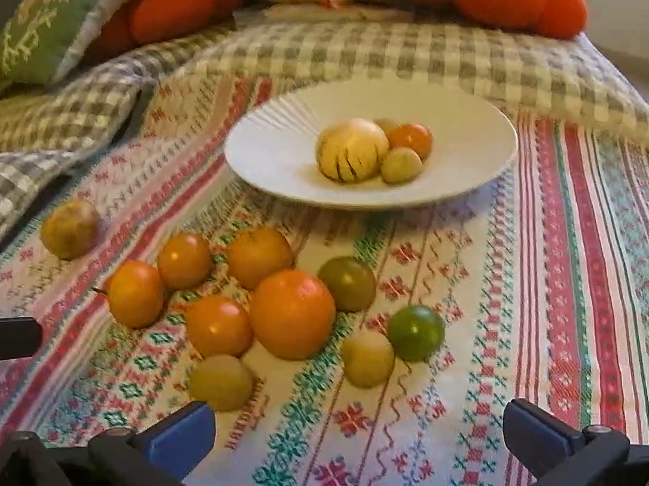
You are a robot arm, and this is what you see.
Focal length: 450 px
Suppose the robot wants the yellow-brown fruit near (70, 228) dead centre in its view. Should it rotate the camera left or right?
left
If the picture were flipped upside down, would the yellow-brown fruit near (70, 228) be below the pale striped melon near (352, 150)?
no
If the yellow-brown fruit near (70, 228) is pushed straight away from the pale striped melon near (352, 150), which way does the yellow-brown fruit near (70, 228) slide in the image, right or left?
left
